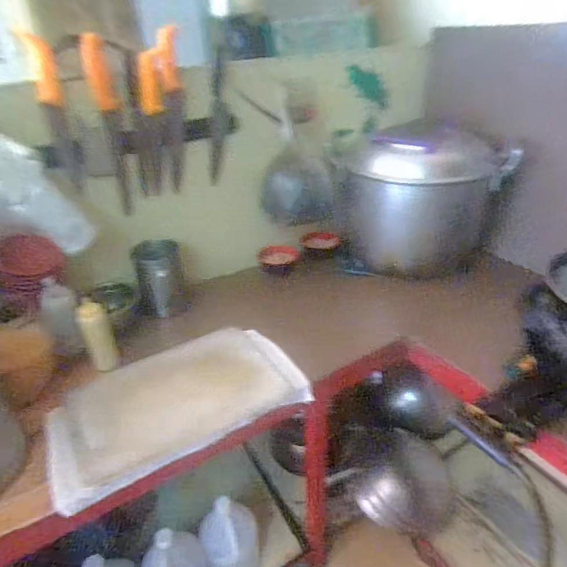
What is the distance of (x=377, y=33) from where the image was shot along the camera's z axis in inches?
46.50

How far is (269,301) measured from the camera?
125.6 cm

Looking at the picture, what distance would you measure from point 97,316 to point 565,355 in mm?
924

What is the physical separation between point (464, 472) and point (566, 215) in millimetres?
832

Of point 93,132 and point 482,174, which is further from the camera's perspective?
point 482,174

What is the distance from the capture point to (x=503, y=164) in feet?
3.416

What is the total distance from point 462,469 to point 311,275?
0.792 metres

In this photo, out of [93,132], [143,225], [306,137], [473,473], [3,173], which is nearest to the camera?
[3,173]

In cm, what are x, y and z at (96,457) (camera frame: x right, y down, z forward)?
(-32.4, 30.1, 74.1)

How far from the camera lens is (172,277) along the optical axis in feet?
3.489

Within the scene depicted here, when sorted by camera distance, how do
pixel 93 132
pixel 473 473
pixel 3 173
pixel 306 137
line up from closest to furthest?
pixel 3 173 < pixel 93 132 < pixel 306 137 < pixel 473 473

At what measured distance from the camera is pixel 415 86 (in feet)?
4.072

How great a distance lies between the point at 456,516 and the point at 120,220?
123.9cm

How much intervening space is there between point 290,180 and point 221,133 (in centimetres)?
20.2

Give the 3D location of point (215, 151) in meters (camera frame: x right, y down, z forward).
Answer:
(-0.165, -0.323, 1.043)

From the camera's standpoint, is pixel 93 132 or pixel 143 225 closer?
pixel 93 132

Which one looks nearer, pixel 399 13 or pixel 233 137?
pixel 233 137

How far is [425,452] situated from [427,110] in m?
1.071

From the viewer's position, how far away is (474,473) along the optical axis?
4.435 ft

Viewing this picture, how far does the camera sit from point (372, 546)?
129.1cm

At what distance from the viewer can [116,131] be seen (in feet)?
2.984

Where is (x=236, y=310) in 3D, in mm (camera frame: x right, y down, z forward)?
(-132, 76, 1210)

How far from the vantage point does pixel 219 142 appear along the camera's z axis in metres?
1.038
